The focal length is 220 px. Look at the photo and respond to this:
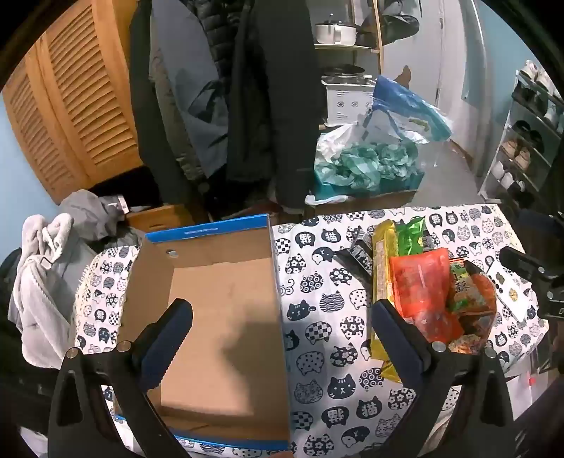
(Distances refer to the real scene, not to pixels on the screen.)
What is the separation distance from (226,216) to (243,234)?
53.6cm

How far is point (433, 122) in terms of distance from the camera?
0.363m

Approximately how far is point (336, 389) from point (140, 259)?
1.172 feet

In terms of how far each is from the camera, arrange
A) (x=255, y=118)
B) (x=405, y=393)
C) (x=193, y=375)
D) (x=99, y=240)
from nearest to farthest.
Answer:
1. (x=405, y=393)
2. (x=193, y=375)
3. (x=255, y=118)
4. (x=99, y=240)

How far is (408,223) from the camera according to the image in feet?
1.077

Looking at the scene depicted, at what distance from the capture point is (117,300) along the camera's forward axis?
372 millimetres

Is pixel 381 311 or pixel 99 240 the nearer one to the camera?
pixel 381 311

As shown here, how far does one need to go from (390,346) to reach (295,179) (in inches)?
17.70

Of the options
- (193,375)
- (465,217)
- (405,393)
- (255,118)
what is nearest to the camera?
(405,393)

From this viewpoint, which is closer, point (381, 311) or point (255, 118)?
point (381, 311)

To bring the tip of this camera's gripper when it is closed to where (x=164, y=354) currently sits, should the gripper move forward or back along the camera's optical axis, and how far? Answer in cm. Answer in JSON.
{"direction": "back", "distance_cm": 5.8}

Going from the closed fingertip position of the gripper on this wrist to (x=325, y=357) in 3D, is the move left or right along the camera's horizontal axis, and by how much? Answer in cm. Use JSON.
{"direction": "right", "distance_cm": 6.4}

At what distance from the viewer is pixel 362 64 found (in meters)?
0.671

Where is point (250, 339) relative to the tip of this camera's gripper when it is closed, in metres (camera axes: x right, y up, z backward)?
(-0.046, -0.123, -0.177)

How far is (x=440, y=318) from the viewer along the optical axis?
0.214 metres

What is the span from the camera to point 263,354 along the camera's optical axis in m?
0.290

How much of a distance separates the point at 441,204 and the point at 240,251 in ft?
3.645

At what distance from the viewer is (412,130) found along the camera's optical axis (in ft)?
1.357

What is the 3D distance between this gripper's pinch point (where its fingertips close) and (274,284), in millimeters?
238

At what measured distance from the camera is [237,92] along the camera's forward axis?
447 millimetres

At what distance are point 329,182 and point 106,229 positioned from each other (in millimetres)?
776

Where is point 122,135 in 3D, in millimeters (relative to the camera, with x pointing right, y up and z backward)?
(-512, 330, -501)

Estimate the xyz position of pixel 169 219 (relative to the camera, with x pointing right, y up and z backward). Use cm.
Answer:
(-45.8, 7.6, -80.5)

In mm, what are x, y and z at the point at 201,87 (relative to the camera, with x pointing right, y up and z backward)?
(-195, 368, -411)

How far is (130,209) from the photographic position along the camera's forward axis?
2.614ft

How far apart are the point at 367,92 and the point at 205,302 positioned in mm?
782

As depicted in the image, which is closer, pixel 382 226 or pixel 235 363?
pixel 235 363
